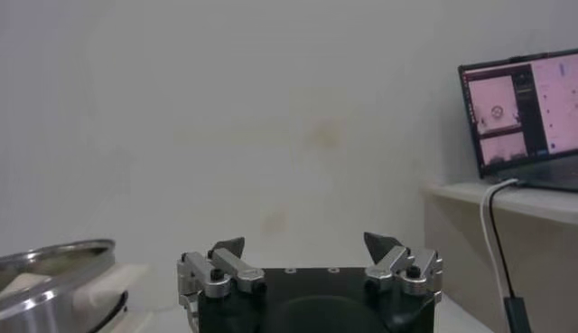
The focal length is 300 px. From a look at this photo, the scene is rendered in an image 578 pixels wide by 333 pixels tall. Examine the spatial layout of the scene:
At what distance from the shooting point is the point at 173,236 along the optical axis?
67.5 centimetres

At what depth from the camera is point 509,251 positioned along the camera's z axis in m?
0.749

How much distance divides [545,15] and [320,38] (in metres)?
0.623

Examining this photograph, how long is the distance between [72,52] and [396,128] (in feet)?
2.457

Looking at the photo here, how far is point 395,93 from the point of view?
2.408 ft

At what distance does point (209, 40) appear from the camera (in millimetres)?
663

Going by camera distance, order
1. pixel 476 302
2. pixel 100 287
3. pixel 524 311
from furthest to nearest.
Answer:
pixel 476 302, pixel 524 311, pixel 100 287

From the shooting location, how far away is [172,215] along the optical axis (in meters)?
0.676

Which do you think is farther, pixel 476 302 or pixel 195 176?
pixel 476 302

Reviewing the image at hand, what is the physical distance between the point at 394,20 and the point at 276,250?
0.626m

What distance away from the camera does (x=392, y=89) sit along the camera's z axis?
0.732 meters

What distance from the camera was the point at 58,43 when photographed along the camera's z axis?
0.622 m

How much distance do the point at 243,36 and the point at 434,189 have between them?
0.590m

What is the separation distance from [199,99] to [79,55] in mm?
263

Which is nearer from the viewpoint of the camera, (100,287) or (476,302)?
(100,287)

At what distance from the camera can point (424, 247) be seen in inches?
30.14

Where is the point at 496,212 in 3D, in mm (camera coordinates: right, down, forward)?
(526, 102, 755)

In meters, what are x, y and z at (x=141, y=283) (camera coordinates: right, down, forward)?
(-0.339, 0.251, 0.667)

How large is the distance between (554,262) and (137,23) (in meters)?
1.157

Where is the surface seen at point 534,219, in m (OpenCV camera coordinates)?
(0.622, 0.121, 0.753)

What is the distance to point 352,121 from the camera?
72.1cm

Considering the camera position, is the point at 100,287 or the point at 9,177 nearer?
the point at 100,287

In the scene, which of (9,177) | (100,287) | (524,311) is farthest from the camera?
(9,177)
